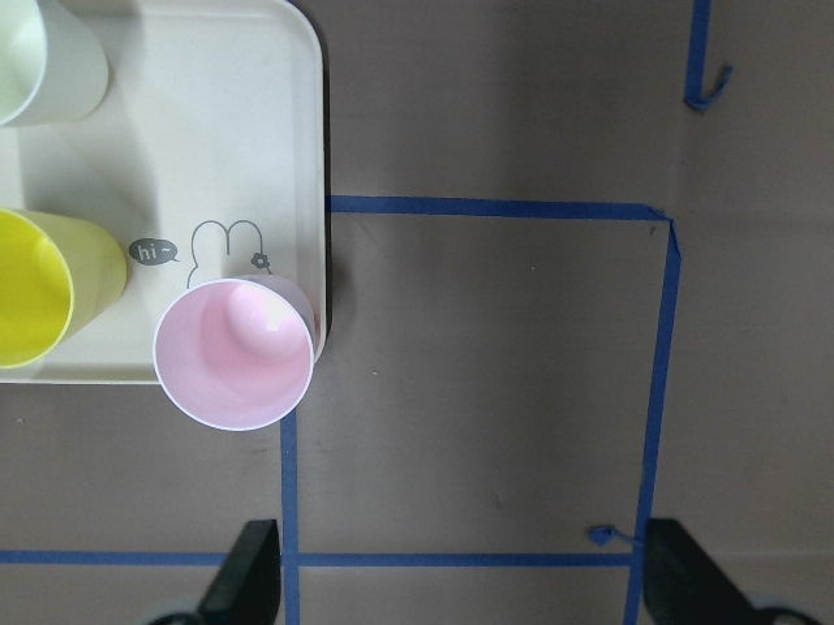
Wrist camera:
### How much higher or lower than the tool line is the pink IKEA cup at <232, 341>, as seen by the wrist camera (cm)? Number only. Positive means up.
+1.7

### The yellow cup at <39, 298> is to the right of the end effector, true?
No

### What advance is still needed to bring the fingertips level with the yellow cup at <39, 298> (cm)? Number only.
18.9

### Lateral shift needed to align the end effector with the pink IKEA cup at <232, 341> (cm)? Number only. Positive means right.
-12.9

